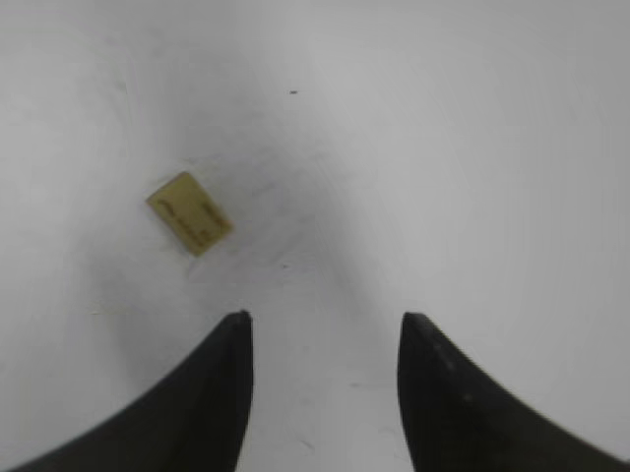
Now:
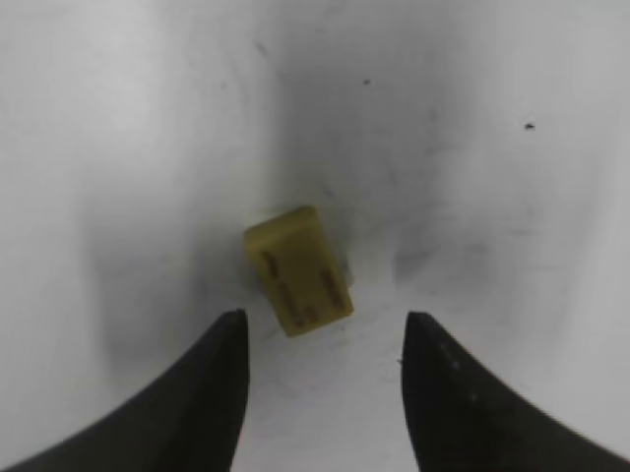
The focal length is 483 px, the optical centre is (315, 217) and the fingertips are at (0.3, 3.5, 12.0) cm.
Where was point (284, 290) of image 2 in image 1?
[182, 223]
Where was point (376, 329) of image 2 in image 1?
[254, 238]
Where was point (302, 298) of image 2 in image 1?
[196, 226]
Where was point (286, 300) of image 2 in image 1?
[185, 229]
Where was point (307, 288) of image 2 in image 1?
[197, 218]
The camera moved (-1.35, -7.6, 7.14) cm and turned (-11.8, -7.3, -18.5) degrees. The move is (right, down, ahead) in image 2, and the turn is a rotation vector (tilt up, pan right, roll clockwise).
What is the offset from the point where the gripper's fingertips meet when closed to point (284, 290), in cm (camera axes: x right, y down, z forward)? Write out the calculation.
Match in image 1: (182, 223)
Lens distortion: small
With the camera's turn undone = (182, 223) rotated by (11.8, 7.3, 18.5) degrees = (264, 92)
Disparity in y = 92 − 290 = -198 px
Pixels from centre = 92 − 217 = -125 px
Depth = (focal length × move down − pixels from centre × move ahead) ÷ disparity = (483 × (-7.6) − (-125) × 7.14) ÷ (-198) = (-3670.8 − (-892.5)) ÷ (-198) = -2778.3 ÷ (-198) = 14.0 cm
Right of the camera = (x − centre x) × depth ÷ focal length = (284 − 315) × 14.0 ÷ 483 = -0.9 cm
Down from the camera = (y − centre y) × depth ÷ focal length = (290 − 217) × 14.0 ÷ 483 = 2.1 cm
Offset = (right, down, depth) − fingertips = (-0.9, 2.1, 14.0) − (0.3, 3.5, 12.0) = (-1.2, -1.4, 2.0) cm
Would closing now pinch that exact spot? no
